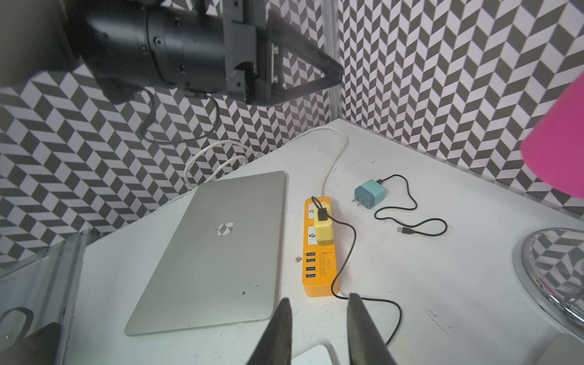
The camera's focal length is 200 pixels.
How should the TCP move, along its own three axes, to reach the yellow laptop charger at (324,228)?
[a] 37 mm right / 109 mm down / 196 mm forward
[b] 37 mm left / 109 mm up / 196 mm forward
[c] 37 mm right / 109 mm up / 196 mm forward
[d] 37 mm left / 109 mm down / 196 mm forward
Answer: a
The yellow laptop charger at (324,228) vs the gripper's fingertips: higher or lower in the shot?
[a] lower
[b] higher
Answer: b
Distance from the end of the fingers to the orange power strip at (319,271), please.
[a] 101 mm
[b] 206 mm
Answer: b
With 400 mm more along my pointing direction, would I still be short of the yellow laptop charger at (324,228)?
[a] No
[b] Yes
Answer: a
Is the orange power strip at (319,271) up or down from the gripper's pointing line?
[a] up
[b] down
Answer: b
